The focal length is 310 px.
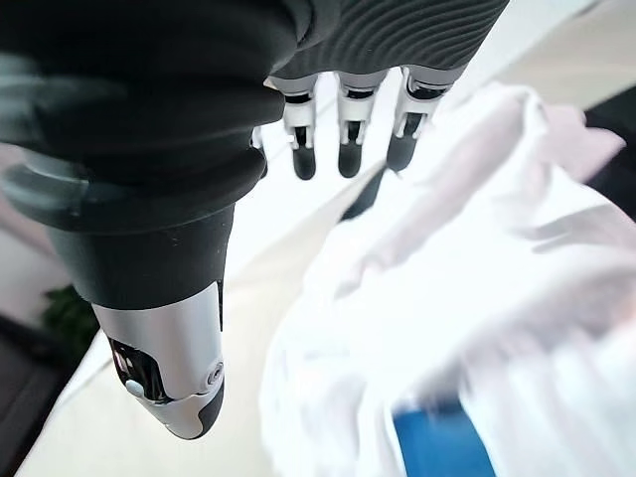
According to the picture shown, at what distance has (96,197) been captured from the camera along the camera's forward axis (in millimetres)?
47

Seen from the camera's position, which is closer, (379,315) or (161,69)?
(161,69)

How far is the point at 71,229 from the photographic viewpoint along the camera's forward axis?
49 mm

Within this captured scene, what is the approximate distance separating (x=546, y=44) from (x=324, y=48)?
0.439 m

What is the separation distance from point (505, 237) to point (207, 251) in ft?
0.599

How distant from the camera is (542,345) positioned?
147 mm

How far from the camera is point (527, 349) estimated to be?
148 millimetres

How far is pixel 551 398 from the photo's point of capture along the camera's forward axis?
13.8 cm

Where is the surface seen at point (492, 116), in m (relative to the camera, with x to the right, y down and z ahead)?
(0.119, -0.088, 0.201)

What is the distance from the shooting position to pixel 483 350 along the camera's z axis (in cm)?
15.8

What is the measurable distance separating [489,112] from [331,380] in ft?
0.667

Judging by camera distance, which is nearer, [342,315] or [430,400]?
[430,400]

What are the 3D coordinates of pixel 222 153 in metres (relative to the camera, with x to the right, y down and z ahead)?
(-0.015, -0.018, 0.055)

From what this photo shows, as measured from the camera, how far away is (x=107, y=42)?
0.126 ft

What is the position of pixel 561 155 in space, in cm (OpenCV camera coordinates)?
(16.6, -6.4, 20.3)

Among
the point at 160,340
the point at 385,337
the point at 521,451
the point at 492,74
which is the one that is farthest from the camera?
the point at 492,74

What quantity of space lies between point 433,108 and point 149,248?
5.29 inches

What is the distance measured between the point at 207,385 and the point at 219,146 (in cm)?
6.4

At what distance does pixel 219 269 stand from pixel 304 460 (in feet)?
0.608

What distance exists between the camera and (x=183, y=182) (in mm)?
52

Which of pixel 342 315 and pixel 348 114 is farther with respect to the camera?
pixel 342 315

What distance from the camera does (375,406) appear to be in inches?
7.20

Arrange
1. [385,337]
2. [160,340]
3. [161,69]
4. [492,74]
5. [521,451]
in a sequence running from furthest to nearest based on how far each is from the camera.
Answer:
[492,74]
[385,337]
[521,451]
[160,340]
[161,69]
